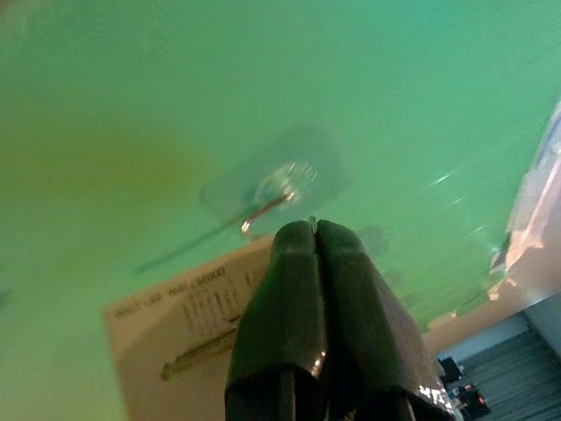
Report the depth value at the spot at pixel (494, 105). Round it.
Approximately 15 cm
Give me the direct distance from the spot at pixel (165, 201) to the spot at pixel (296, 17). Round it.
Approximately 7 cm
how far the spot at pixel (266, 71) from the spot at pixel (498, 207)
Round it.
Approximately 21 cm
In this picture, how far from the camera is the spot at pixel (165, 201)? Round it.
Approximately 12 cm
